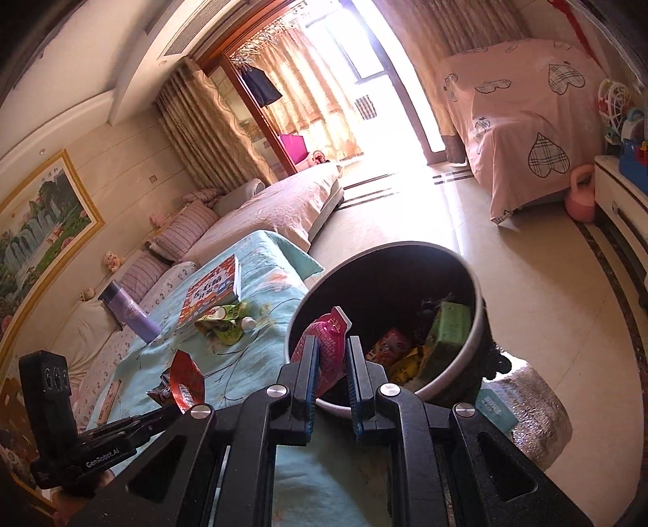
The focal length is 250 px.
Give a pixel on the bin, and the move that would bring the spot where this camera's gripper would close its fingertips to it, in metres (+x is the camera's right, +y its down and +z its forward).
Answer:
(480, 312), offset (0.113, -0.011, 0.034)

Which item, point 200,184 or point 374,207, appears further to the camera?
point 200,184

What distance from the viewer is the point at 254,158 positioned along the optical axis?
86.97 inches

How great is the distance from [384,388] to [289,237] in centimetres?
135.7

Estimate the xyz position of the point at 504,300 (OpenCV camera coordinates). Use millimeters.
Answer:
(574, 71, 671)

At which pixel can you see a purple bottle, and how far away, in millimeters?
(129, 311), 472 millimeters

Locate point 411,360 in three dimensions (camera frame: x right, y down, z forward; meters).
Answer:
(0.100, 0.099, 0.280)

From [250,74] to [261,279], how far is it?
3.294m

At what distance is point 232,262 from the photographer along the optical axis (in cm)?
53.4

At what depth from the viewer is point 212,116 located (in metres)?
1.930

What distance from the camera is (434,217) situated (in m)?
1.267

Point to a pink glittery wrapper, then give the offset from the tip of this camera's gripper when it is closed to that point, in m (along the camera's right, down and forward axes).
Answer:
[326,340], offset (-0.002, -0.006, -0.010)

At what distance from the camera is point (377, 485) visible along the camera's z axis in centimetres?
14.9

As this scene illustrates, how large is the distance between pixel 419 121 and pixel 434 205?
0.893 m

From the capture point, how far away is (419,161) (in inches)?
80.67

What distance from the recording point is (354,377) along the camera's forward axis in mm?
87

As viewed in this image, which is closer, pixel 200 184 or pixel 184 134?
pixel 184 134

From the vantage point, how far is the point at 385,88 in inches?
97.25

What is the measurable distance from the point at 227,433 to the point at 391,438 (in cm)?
5.2

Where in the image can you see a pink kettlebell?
(580, 198)

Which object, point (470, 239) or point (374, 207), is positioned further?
point (374, 207)

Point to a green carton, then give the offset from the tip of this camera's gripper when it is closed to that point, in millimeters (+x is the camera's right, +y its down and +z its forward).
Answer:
[447, 332], offset (103, 11, 69)
